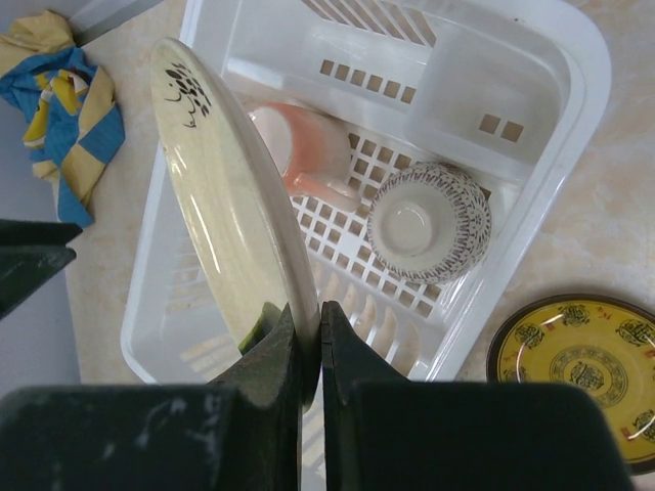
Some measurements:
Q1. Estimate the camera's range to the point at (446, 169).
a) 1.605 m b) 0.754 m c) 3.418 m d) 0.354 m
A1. d) 0.354 m

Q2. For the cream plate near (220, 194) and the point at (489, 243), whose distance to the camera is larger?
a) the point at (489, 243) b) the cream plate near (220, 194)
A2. a) the point at (489, 243)

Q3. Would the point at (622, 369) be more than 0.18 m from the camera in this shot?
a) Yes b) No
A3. a) Yes

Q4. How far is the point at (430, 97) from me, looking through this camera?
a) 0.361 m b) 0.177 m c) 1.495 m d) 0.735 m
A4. a) 0.361 m

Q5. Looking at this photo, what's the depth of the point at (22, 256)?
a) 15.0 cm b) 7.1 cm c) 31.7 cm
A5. c) 31.7 cm

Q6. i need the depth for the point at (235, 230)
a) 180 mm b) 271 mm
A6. a) 180 mm

